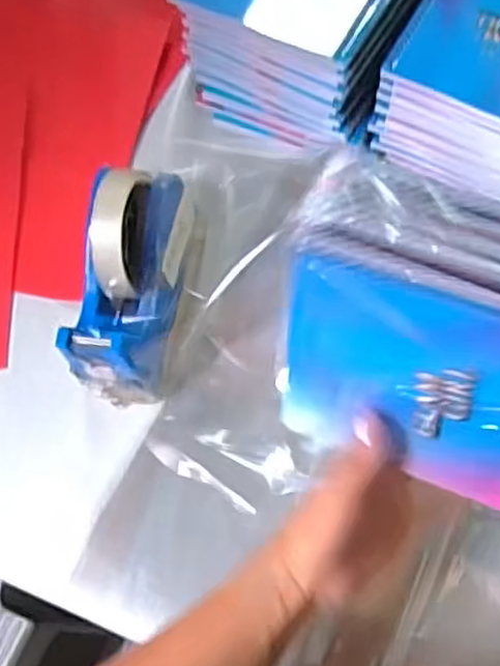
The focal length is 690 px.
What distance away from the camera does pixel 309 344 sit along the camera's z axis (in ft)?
1.037

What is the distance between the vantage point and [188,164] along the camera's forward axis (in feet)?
1.959

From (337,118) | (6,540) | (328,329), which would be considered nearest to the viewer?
(328,329)

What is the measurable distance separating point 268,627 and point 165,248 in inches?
11.10

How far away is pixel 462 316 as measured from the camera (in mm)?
258

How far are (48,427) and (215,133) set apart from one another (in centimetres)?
28.6

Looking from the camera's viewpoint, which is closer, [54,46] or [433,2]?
[433,2]

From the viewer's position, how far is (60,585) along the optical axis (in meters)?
0.490

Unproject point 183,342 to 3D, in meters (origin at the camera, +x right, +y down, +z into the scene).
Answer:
(-0.049, 0.008, 0.541)

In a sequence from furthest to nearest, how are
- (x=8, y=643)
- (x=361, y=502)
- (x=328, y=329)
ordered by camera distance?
(x=8, y=643), (x=361, y=502), (x=328, y=329)

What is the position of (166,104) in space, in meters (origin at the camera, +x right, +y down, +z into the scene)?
(-0.071, -0.199, 0.638)

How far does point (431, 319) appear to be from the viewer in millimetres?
267

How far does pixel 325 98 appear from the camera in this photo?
565mm

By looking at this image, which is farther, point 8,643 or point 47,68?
point 8,643

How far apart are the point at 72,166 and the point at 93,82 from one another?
87 mm

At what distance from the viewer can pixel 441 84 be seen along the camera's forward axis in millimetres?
516

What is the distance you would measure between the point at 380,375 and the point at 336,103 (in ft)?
1.059

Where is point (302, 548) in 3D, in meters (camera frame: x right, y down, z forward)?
(0.028, 0.115, 0.361)

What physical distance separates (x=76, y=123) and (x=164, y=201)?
17.6 centimetres

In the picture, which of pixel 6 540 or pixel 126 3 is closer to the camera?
pixel 6 540

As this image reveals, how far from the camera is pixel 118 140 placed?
2.115 feet

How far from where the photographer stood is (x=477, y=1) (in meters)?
0.533

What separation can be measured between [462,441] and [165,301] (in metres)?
0.273
